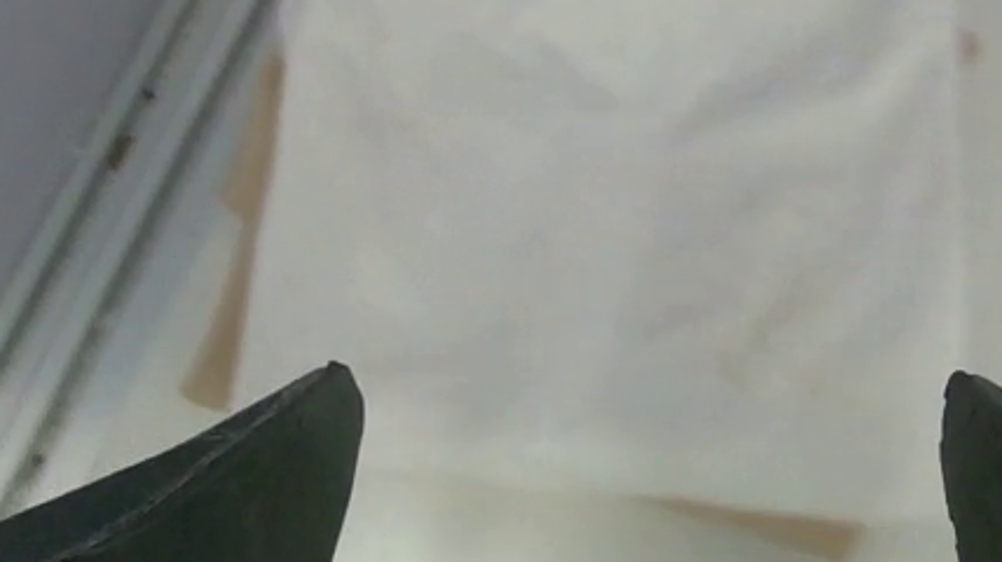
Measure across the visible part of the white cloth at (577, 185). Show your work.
True size ~ 26.2 cm
Endpoints: (280, 143), (959, 239)
Size in pixels = sqrt((959 - 280)**2 + (239 - 143)**2) = 686 px
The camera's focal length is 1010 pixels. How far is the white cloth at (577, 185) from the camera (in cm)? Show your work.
Depth = focal length * true size / size in pixels = 1010 * 26.2 / 686 = 38.6 cm
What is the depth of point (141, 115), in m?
0.43
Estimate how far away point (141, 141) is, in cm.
42.4
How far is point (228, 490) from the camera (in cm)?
10.1
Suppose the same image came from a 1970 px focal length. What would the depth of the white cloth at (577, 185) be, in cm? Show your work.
Depth = focal length * true size / size in pixels = 1970 * 26.2 / 686 = 75.2 cm
